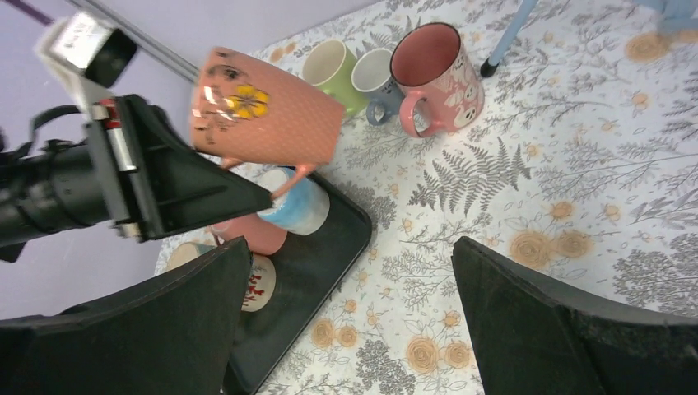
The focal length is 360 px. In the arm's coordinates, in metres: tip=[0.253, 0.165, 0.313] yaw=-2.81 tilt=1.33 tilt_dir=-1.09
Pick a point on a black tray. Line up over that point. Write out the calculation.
Black tray: pixel (314, 259)
Spot straight below the gripper: (500, 311)
Error right in the image ~ -0.257 m
Error up in the image ~ 0.092 m
Image right, in the arm's axes = (cos(yaw), sin(yaw)) = (cos(-2.81), sin(-2.81)) = (-0.946, -0.326)
Image up, in the arm's axes = (-sin(yaw), cos(yaw)) = (0.326, -0.946)
Move = error right * image right + error up * image up = -0.257 * (-0.946, -0.326) + 0.092 * (0.326, -0.946) = (0.273, -0.003) m
New position = tip + move = (0.253, 0.165) + (0.273, -0.003) = (0.526, 0.162) m
Length of the move = sqrt(0.273**2 + (-0.003)**2) = 0.273 m
Lined up to begin with (within 0.02 m)? 0.273 >= 0.02, so no
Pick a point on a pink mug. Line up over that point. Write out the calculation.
Pink mug: pixel (437, 53)
Spot straight below the gripper: (500, 311)
Error right in the image ~ -0.009 m
Error up in the image ~ 0.300 m
Image right, in the arm's axes = (cos(yaw), sin(yaw)) = (cos(-2.81), sin(-2.81)) = (-0.946, -0.326)
Image up, in the arm's axes = (-sin(yaw), cos(yaw)) = (0.326, -0.946)
Move = error right * image right + error up * image up = -0.009 * (-0.946, -0.326) + 0.300 * (0.326, -0.946) = (0.106, -0.281) m
New position = tip + move = (0.253, 0.165) + (0.106, -0.281) = (0.359, -0.116) m
Length of the move = sqrt(0.106**2 + (-0.281)**2) = 0.300 m
Lined up to begin with (within 0.02 m)? 0.300 >= 0.02, so no
